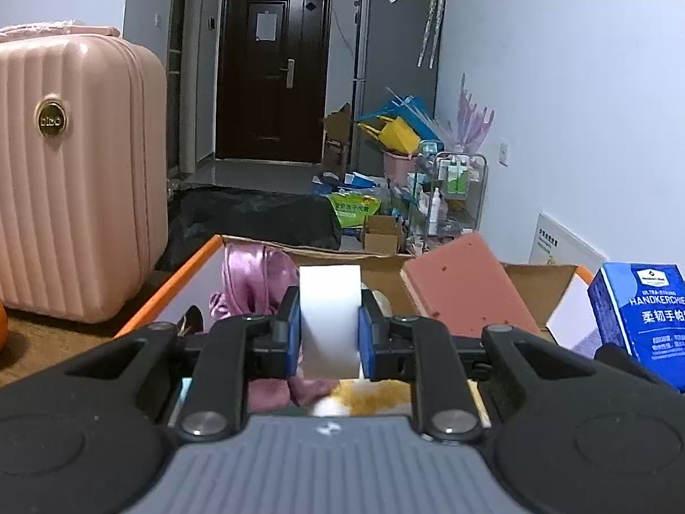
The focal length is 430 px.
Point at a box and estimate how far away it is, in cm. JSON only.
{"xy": [382, 233], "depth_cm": 207.1}
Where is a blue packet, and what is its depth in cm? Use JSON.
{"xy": [642, 305], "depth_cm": 14.9}
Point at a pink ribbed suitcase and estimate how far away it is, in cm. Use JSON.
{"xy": [26, 171], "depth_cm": 25.9}
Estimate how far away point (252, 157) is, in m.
4.675
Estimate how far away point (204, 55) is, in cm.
388.1
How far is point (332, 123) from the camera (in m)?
4.227
